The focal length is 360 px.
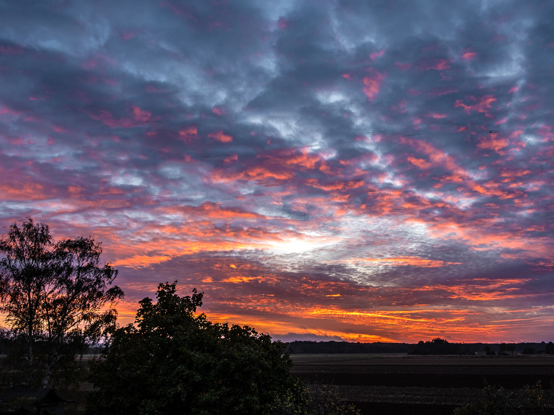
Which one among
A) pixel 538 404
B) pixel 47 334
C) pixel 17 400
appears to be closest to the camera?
pixel 538 404

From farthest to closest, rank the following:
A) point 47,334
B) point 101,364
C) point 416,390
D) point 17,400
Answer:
point 416,390 → point 47,334 → point 17,400 → point 101,364

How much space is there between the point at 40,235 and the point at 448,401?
1958 inches

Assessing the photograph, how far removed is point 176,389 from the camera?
52.7ft

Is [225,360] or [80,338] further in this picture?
[80,338]

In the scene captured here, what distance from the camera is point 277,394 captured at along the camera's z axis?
15593 mm

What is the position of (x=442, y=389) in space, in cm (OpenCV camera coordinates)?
(2570, 2831, 5652)

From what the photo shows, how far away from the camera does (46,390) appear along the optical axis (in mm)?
28364

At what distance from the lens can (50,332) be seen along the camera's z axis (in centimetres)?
3600

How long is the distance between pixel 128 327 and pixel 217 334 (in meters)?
6.39

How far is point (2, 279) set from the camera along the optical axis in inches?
1359

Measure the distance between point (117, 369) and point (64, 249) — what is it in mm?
23430

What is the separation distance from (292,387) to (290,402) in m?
1.73

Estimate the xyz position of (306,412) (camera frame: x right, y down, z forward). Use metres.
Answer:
(1.16, 8.23, 14.54)

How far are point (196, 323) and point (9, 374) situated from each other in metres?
26.0

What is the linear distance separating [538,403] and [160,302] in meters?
20.5

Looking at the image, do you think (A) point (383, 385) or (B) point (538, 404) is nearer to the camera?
(B) point (538, 404)

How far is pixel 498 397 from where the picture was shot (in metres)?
14.7

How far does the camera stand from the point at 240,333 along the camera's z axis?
20.3 metres

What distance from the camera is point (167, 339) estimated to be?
19.4m

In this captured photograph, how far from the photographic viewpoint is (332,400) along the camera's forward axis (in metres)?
16.5

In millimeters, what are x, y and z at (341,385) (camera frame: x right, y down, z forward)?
(11798, 32725, 66499)

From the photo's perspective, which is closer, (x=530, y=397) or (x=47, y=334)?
(x=530, y=397)
